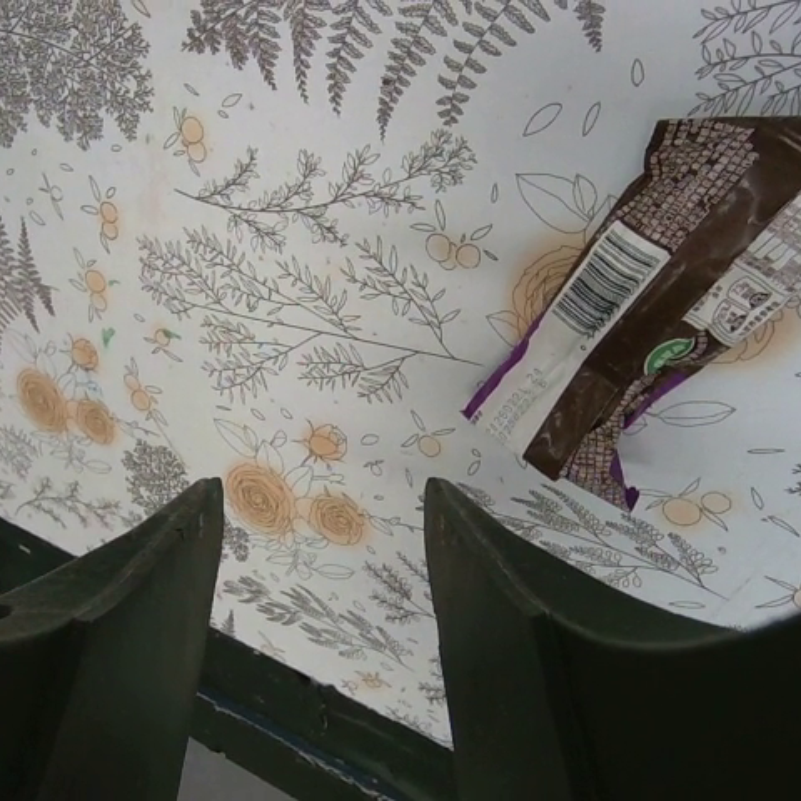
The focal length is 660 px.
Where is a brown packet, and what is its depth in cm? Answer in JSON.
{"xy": [740, 207], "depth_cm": 15.5}
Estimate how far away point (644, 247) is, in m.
0.17
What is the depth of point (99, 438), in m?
0.36
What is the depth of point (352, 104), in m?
0.21
